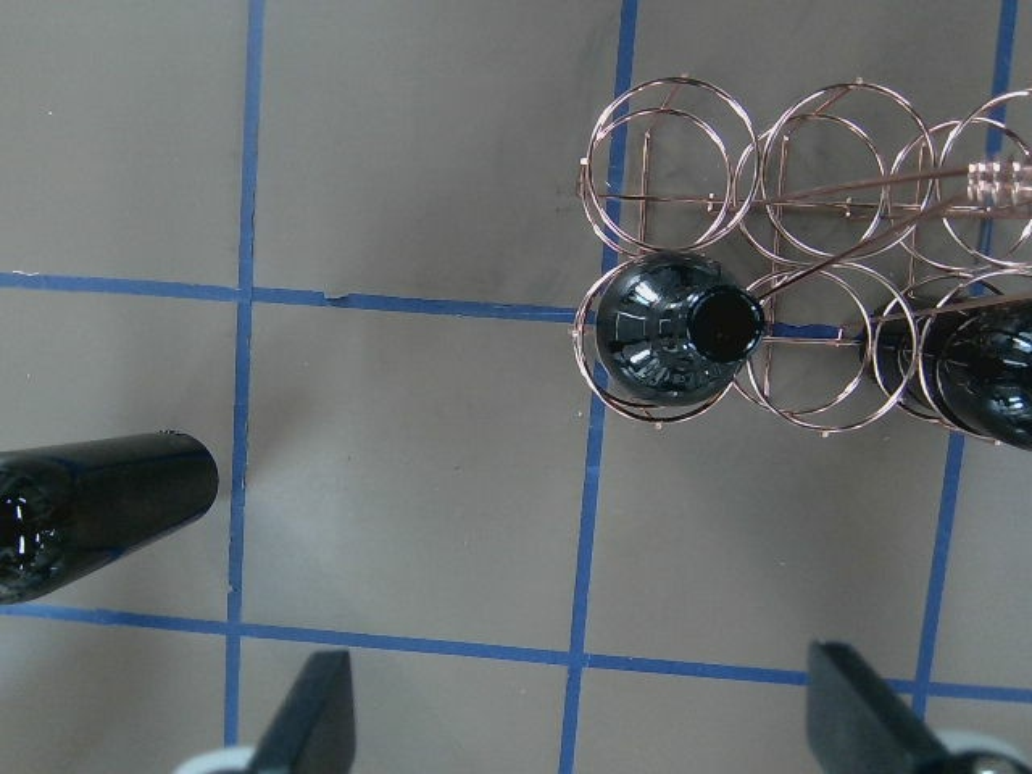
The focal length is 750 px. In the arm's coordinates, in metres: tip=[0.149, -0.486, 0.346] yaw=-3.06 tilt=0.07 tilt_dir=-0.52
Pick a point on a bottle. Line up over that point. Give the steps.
Bottle: at (81, 503)
Where the gripper would land: (569, 446)
Error right in the picture: about -0.239 m
Error up in the picture: about -0.007 m
Picture right, in the arm's axes = (cos(yaw), sin(yaw)) = (cos(-3.06), sin(-3.06)) = (-0.997, -0.082)
Picture up, in the arm's axes = (-sin(yaw), cos(yaw)) = (0.082, -0.997)
Move = error right * picture right + error up * picture up = -0.239 * (-0.997, -0.082) + (-0.007) * (0.082, -0.997) = (0.238, 0.027) m
New position = tip + move = (0.149, -0.486) + (0.238, 0.027) = (0.387, -0.459) m
Distance to move = sqrt(0.238^2 + 0.027^2) = 0.240 m
Lined up to begin with (within 0.02 m)? 0.240 >= 0.02, so no
